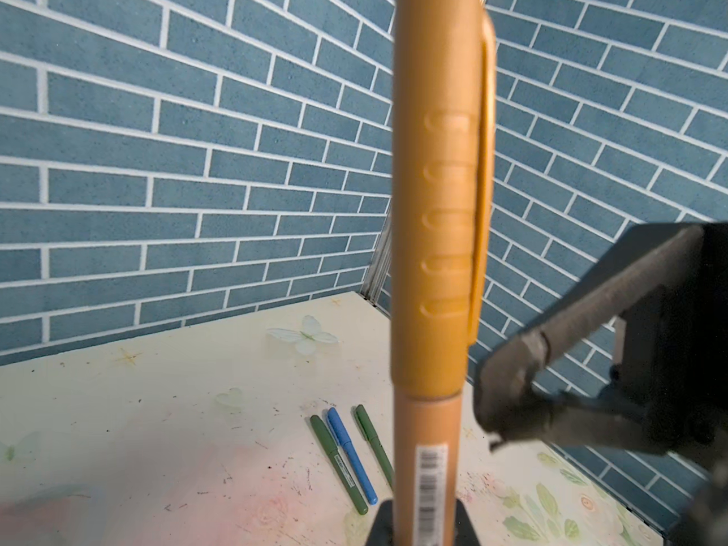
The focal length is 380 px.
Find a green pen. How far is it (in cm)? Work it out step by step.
Location: (317, 422)
Opposite edges: (313, 415), (366, 513)
Apparent size = √((366 - 313)² + (513 - 415)²) = 111 px
True size ≈ 13.6 cm
Depth = focal length × true size / apparent size = 380 × 13.6 / 111 = 46.6 cm
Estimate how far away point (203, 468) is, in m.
0.406
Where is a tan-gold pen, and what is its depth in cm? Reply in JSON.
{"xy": [460, 26], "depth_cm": 5.1}
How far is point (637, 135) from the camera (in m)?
0.591
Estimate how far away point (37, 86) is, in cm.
33.2
